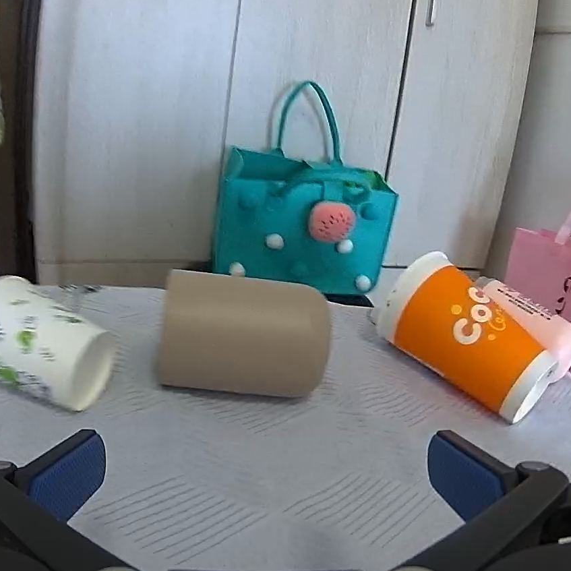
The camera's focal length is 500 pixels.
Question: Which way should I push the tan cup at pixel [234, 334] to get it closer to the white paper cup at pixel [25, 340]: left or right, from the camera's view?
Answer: left

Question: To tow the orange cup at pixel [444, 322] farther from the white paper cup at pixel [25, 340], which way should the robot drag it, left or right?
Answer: right

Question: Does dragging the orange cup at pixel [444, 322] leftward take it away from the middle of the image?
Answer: no

